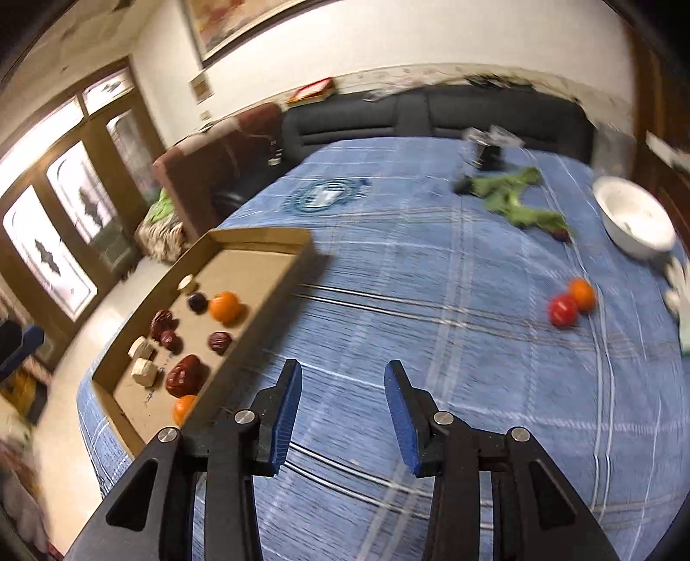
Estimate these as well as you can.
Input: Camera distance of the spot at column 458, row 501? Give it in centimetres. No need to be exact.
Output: Looks like 4 cm.
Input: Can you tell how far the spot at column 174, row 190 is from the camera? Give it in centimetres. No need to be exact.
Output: The camera is 118 cm from the spot at column 174, row 190.
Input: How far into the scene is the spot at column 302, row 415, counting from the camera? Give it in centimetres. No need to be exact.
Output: Estimated at 19 cm.
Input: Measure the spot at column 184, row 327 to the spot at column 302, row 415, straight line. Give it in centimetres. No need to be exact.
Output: Around 20 cm.
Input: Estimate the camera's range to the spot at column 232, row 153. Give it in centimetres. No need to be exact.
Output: Looks like 137 cm.
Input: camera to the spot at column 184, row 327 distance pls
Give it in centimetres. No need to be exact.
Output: Depth: 28 cm.
